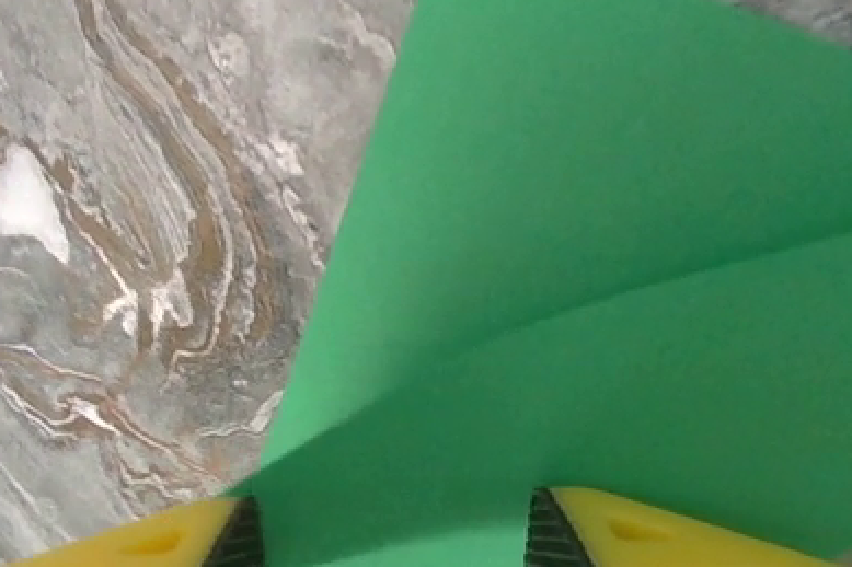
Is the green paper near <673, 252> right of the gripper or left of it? right
